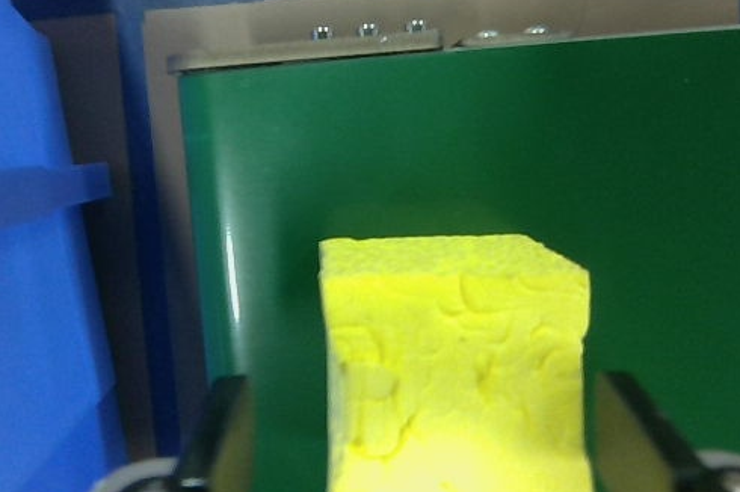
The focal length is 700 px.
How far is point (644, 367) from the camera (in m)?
0.210
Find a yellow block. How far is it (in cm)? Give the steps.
Pixel: (458, 372)
Edges: (328, 379), (583, 372)
Apparent size = sqrt((583 - 328)**2 + (379 - 372)**2) = 255 px
Actual size ~ 5.6 cm
Distance from the camera = focal length * actual size / apparent size = 700 * 5.6 / 255 = 15.4 cm
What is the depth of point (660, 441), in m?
0.121
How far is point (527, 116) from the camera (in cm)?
20.6
